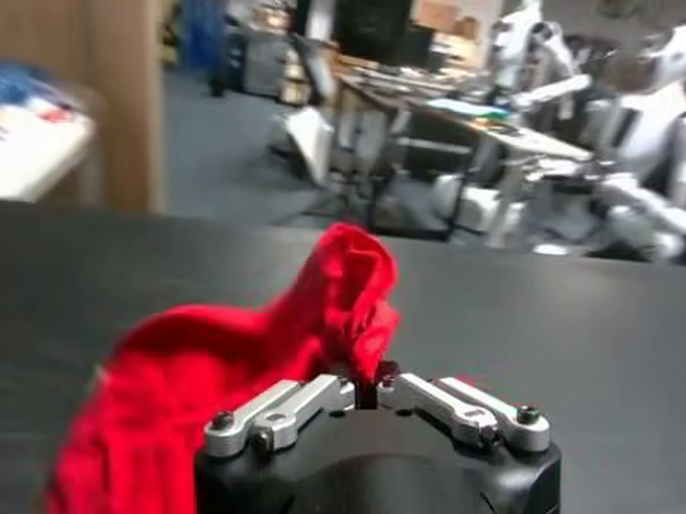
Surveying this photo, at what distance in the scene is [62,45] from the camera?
45.30 inches

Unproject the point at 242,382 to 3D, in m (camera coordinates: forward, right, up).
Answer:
(0.304, -0.067, -0.083)

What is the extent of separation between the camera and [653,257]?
179.9 centimetres

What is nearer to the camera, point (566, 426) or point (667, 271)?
point (566, 426)

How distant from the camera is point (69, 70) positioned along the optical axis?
1182 millimetres

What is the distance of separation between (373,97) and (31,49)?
1544mm

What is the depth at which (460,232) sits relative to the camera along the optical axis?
9.500 feet

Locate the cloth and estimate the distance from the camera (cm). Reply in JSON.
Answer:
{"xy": [252, 356], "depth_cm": 31.0}

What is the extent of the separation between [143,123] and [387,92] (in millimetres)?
1777

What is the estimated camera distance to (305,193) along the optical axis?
120.72 inches

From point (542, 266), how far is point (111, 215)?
58.0cm

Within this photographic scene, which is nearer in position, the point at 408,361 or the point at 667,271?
the point at 408,361

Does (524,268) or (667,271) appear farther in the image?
(667,271)

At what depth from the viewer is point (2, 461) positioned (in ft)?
0.847

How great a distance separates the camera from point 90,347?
0.353 m

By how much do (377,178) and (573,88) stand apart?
1.236 m

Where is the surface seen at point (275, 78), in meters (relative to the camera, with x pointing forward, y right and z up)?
(5.844, -0.854, 2.266)

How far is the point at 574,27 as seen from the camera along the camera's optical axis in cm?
709.2
